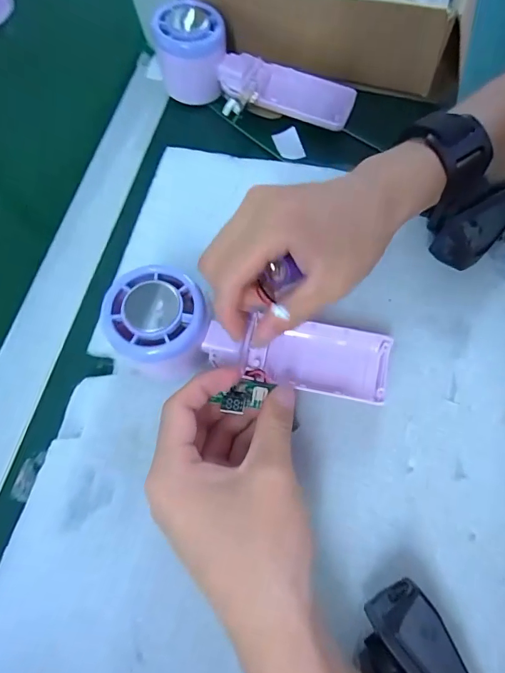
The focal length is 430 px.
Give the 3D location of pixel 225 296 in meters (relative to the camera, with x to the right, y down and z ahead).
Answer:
(-0.014, -0.021, 0.226)

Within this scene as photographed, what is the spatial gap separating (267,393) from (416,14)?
0.28 metres

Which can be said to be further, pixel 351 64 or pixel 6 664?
pixel 351 64

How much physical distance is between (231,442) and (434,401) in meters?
0.13

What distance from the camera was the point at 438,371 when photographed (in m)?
0.26

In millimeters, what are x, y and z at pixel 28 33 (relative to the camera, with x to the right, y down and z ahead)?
(-230, -314, 446)

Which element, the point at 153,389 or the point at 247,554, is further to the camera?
the point at 153,389

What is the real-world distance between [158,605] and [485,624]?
171 millimetres

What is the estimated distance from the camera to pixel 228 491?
191 mm

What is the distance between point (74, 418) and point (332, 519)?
16.9 centimetres

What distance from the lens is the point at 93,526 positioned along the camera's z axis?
0.26 metres

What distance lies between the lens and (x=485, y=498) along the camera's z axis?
23.5cm

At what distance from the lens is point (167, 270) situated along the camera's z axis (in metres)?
0.25

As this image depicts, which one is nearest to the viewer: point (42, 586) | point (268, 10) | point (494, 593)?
point (494, 593)

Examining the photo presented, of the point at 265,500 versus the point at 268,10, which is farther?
the point at 268,10

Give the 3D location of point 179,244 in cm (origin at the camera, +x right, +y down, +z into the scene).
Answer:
(-5.4, -6.9, 32.0)

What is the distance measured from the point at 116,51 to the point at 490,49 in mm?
399

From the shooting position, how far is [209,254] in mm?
228

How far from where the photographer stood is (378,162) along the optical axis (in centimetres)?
25.1

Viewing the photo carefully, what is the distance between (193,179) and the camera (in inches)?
13.12

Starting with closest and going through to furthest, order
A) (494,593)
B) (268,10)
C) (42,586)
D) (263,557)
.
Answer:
(263,557) → (494,593) → (42,586) → (268,10)

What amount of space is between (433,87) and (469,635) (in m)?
0.38

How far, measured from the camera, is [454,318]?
0.892 feet
